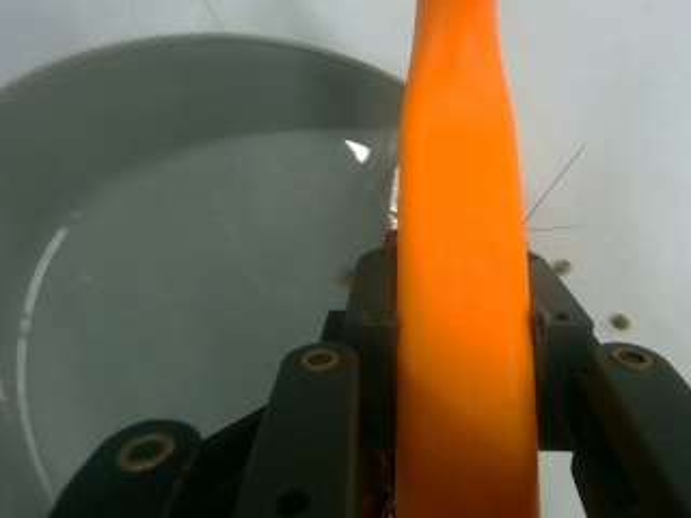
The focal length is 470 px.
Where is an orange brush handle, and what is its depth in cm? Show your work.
Location: (465, 352)
Opposite edges: (400, 258), (525, 258)
Apparent size = 525 - 400 = 125 px
Physical size ≈ 2.2 cm
Depth = focal length × physical size / apparent size = 470 × 2.2 / 125 = 8.3 cm
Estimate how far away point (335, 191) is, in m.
0.165
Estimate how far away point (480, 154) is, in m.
0.088
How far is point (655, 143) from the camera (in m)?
0.167
